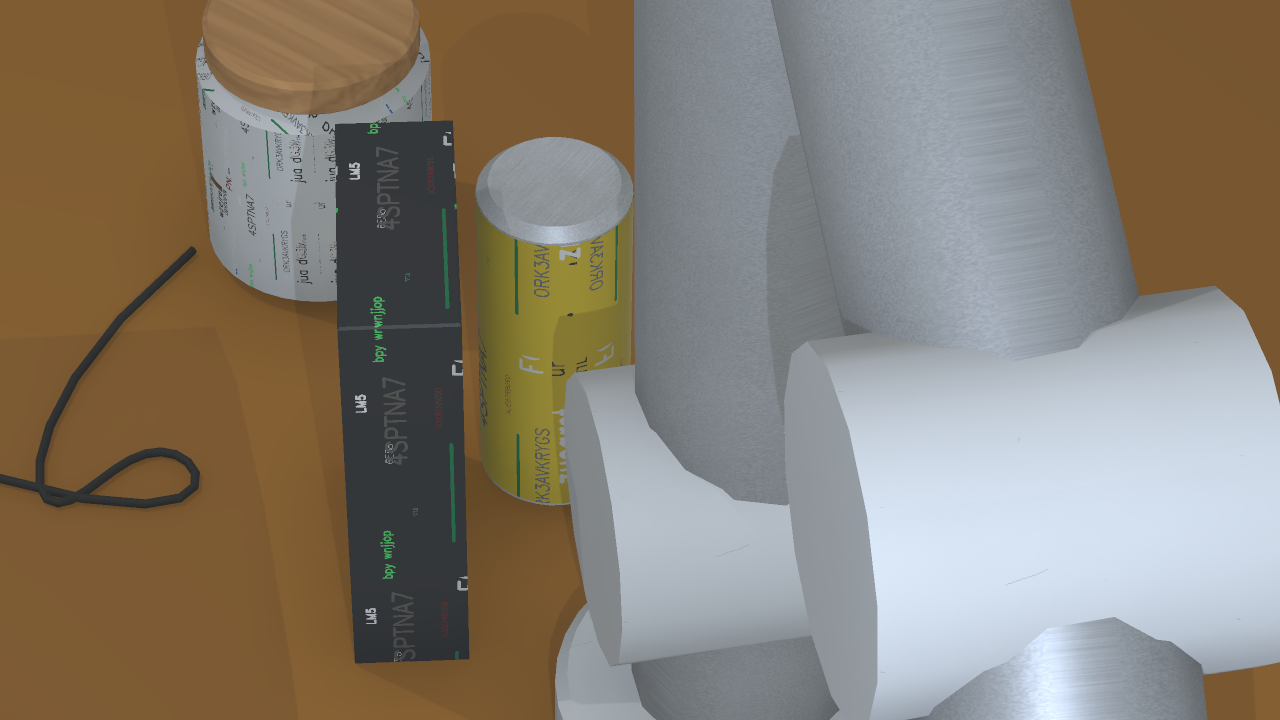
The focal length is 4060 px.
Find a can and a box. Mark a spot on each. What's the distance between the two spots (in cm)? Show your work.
Can: pixel (547, 300), depth ~ 136.3 cm
Box: pixel (402, 389), depth ~ 129.2 cm
Difference in the image plane ~ 5.3 cm
Depth difference = 136.3 - 129.2 = 7.1 cm
Distance = sqrt(difference in the image plane**2 + depth difference**2) = sqrt(5.3**2 + 7.1**2) = 8.9 cm
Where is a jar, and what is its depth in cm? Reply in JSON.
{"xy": [288, 121], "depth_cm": 144.5}
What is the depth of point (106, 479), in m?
1.442
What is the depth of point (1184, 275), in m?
1.528
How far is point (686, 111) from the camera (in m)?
1.145
